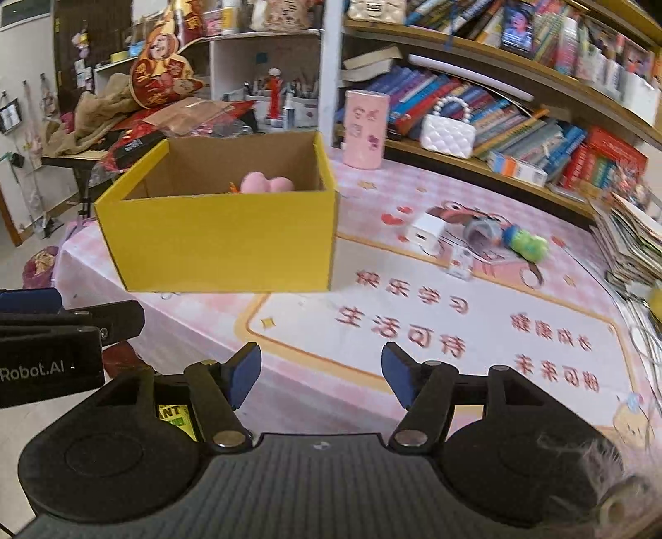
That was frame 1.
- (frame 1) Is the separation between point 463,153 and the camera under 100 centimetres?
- yes
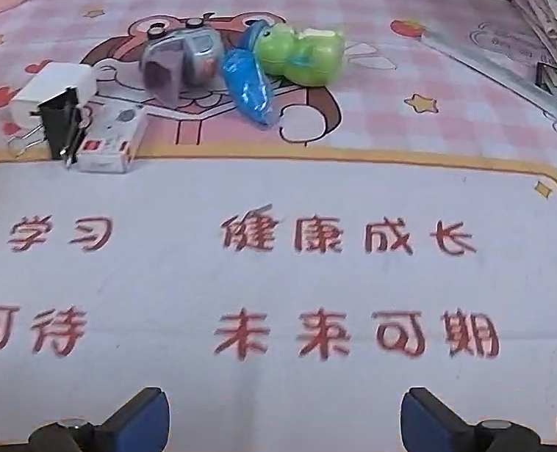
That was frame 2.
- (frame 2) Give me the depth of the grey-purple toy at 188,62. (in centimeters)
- Roughly 37.3 centimetres from the viewpoint.
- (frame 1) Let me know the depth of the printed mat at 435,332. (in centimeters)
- The depth is 30.4 centimetres.
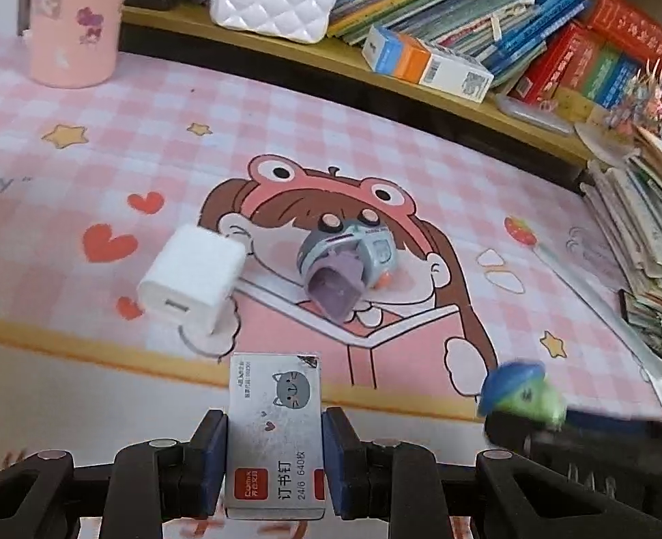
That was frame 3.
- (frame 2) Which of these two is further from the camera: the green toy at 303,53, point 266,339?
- I think the green toy at 303,53.
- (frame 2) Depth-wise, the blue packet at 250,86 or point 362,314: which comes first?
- Pretty sure it's point 362,314.
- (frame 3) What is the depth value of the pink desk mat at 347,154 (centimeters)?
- Maybe 45.7 centimetres.
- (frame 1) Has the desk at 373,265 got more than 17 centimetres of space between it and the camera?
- yes
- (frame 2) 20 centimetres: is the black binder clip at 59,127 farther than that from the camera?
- yes
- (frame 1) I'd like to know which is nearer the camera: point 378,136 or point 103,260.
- Pretty sure it's point 103,260.
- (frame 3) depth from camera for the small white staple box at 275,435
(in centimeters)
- About 14.3 centimetres from the camera.
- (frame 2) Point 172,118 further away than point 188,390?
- yes
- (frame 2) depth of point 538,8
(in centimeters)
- Approximately 48.7 centimetres.
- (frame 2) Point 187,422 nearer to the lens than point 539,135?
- yes
